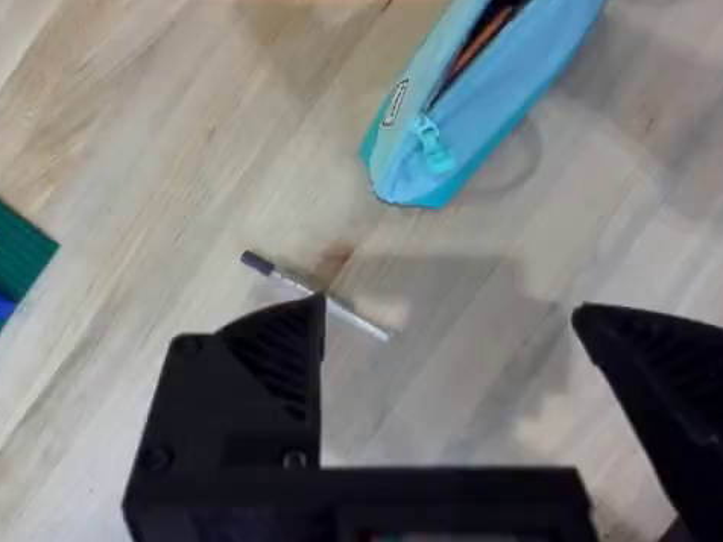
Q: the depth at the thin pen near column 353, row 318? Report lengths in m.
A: About 0.411 metres.
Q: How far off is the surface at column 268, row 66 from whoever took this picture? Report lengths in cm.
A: About 43.4 centimetres.
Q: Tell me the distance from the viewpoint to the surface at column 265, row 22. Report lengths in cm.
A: About 43.8 centimetres.
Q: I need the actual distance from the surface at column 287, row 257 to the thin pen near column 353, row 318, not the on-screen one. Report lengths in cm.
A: About 6.8 centimetres.
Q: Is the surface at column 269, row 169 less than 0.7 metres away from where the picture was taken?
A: Yes.
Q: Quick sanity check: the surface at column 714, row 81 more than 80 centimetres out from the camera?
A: No.
